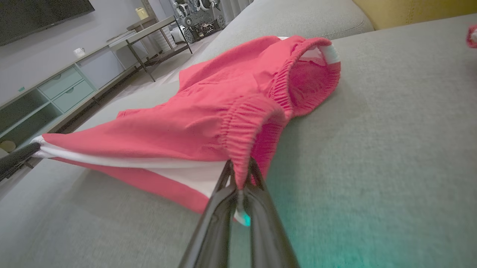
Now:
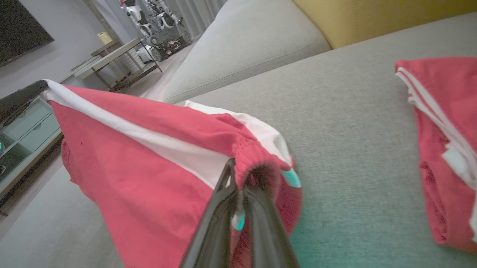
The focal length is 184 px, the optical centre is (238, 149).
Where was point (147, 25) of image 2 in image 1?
[183, 5]
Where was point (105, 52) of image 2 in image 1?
[140, 27]
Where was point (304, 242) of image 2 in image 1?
[335, 209]
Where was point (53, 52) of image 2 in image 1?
[92, 21]
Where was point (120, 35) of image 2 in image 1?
[156, 13]
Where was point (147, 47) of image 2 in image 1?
[181, 27]
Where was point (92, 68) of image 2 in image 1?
[126, 40]
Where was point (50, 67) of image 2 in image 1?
[88, 36]
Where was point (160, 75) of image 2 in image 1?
[189, 56]
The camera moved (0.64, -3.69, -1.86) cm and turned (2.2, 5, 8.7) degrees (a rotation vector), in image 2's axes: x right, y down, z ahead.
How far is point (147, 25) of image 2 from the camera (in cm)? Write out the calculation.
In image 1: (183, 5)
Lens distortion: small
Without the rotation = (183, 5) rotated by (-2.2, -5, -8.7) degrees = (146, 22)
Parallax in y = 22 - 25 = -3 px, too small to triangulate
Depth ~ 302.8 cm
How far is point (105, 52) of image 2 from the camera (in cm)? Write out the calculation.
In image 1: (140, 27)
Lens distortion: small
Without the rotation = (140, 27) rotated by (-2.2, -5, -8.7) degrees = (103, 48)
Parallax in y = 48 - 52 = -4 px, too small to triangulate
Depth ~ 242.6 cm
